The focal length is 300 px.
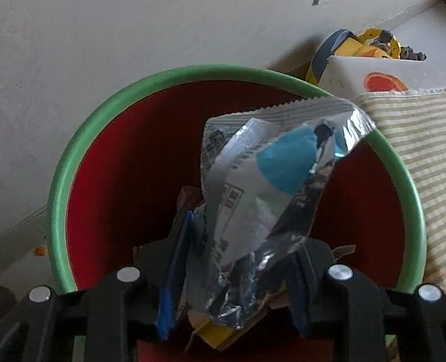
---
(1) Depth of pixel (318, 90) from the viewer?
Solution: 225 mm.
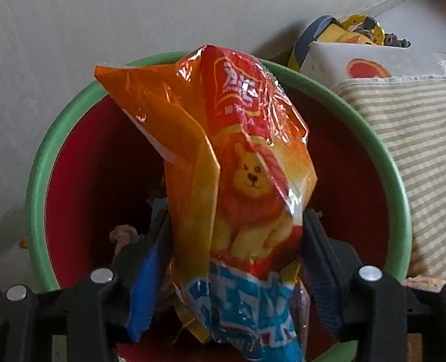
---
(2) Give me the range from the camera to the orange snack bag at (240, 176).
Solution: 101 mm.
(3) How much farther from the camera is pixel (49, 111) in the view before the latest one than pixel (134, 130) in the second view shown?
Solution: 136 mm.
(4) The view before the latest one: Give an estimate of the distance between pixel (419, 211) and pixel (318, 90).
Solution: 122 mm.
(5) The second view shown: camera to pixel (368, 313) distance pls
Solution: 65 mm.
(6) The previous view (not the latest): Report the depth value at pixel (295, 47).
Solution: 728 mm.
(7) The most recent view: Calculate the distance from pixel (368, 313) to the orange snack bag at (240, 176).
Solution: 59 mm.
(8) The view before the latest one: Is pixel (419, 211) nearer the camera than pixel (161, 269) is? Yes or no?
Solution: No.
